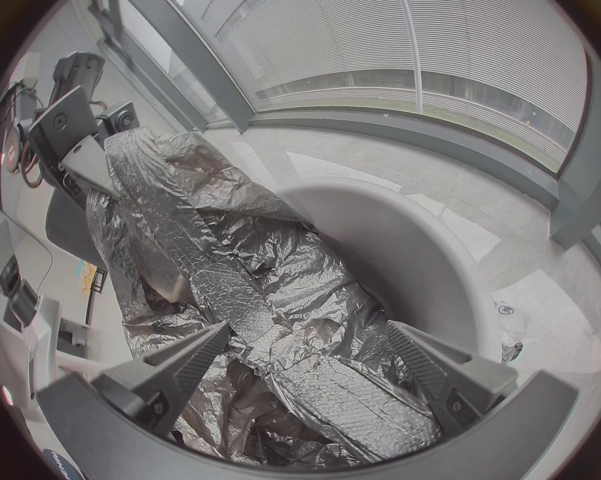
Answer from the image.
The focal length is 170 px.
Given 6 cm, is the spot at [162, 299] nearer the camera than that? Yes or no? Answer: no
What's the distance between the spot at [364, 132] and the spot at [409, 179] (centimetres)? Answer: ~24.7 cm
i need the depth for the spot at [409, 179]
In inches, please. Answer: I'd estimate 13.4 in.
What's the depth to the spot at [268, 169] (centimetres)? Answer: Approximately 60.2 cm.
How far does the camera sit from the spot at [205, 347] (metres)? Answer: Estimated at 0.062 m.
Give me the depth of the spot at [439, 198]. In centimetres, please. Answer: Around 28.9 cm.
